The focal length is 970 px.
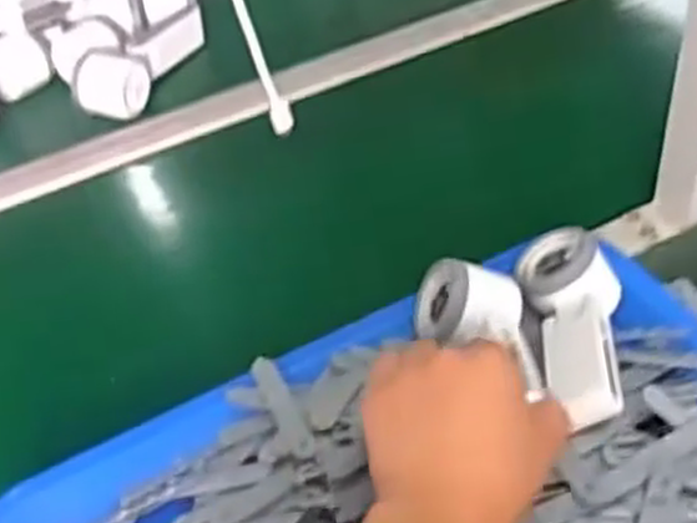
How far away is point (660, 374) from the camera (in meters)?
0.640

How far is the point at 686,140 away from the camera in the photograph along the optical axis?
72.8 cm

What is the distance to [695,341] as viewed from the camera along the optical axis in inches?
25.46

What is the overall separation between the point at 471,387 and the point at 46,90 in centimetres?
69.7

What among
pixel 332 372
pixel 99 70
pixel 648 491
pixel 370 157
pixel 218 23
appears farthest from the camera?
pixel 218 23

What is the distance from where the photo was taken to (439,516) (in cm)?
41.4

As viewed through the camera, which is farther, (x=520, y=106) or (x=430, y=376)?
(x=520, y=106)

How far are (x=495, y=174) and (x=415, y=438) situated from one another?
0.595 m

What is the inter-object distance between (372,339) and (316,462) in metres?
0.124

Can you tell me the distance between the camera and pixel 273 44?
1.403 meters

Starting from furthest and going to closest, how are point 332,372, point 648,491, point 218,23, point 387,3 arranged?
point 387,3, point 218,23, point 332,372, point 648,491

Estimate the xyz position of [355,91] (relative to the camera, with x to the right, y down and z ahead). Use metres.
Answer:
(0.008, -0.179, 1.028)

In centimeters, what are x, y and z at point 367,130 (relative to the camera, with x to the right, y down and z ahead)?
(2.0, -14.0, 103.9)

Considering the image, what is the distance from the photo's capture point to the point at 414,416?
1.482ft

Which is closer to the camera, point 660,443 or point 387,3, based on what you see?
point 660,443

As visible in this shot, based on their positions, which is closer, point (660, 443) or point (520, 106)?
point (660, 443)

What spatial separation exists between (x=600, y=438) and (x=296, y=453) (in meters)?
0.182

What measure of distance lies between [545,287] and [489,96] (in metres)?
0.363

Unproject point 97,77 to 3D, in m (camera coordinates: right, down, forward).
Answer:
(-0.240, -0.176, 0.937)

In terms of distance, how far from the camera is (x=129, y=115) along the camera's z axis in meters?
0.955

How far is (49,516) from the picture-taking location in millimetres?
618

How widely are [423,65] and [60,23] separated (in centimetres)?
37.9

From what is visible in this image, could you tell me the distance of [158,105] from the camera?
1.034 metres
